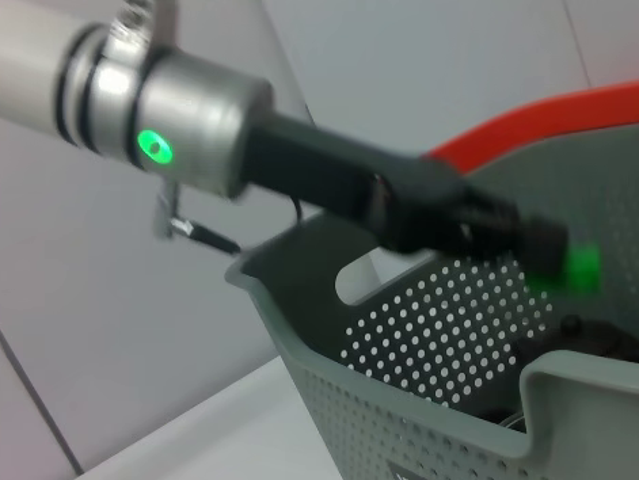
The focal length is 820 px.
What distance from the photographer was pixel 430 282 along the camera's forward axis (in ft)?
1.803

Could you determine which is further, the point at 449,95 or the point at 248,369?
the point at 248,369

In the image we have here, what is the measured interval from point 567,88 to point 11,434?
0.617 m

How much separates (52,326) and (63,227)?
0.099m

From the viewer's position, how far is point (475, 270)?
55.9cm

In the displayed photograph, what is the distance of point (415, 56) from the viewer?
692mm

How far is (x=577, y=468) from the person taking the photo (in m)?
0.240

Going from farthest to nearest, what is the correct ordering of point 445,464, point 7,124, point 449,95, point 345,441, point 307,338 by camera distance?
point 7,124, point 449,95, point 307,338, point 345,441, point 445,464

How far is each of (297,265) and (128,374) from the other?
42.1cm

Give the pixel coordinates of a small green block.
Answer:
(578,265)

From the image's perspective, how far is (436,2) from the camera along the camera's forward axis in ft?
2.096

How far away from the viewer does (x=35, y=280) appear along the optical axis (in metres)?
0.818

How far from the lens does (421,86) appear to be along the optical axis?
0.706 meters

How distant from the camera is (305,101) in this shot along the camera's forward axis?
89.1 centimetres

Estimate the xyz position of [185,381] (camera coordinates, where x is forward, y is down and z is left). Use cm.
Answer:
(88.4, 15.2, 14.3)

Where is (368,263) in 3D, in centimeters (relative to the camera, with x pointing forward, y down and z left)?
(94.5, 2.7, -5.6)

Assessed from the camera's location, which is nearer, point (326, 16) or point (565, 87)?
point (565, 87)

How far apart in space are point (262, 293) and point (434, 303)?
0.558ft
